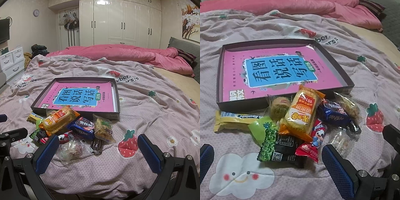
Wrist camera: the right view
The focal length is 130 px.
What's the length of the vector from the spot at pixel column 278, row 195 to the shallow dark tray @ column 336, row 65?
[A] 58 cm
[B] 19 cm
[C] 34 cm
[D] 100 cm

[C]

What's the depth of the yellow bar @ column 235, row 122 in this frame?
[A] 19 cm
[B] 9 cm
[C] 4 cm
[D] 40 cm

[A]

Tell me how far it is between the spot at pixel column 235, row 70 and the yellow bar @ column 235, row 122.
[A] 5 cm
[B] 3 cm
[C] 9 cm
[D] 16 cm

[D]

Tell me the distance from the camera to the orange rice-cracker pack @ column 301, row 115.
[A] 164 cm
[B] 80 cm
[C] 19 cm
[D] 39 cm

[C]

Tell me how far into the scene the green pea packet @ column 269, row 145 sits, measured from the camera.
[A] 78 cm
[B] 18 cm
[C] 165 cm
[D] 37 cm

[B]

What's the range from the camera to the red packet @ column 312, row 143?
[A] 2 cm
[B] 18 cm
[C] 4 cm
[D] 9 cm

[B]

